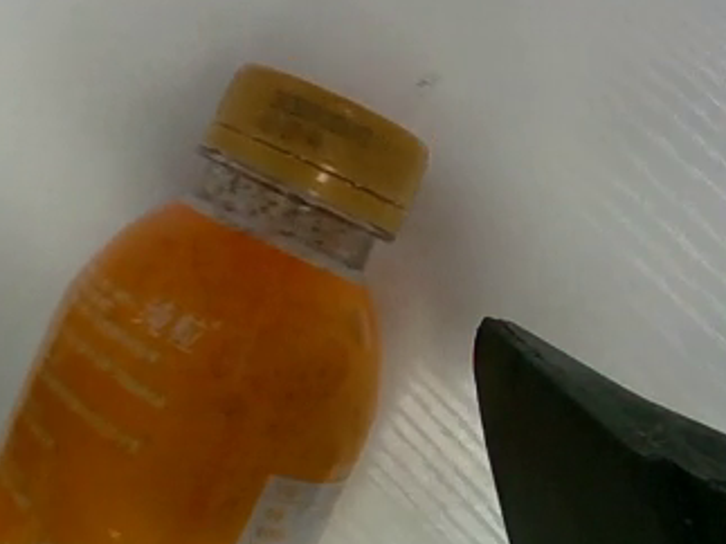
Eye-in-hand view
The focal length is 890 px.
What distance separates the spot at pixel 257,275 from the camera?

Roughly 151 mm.

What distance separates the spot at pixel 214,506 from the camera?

Roughly 145 mm.

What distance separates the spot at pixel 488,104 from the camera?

Roughly 180 mm.

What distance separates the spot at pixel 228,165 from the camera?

Roughly 156 mm.

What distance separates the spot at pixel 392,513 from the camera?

Roughly 202 mm.

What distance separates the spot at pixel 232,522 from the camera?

Roughly 147 mm.

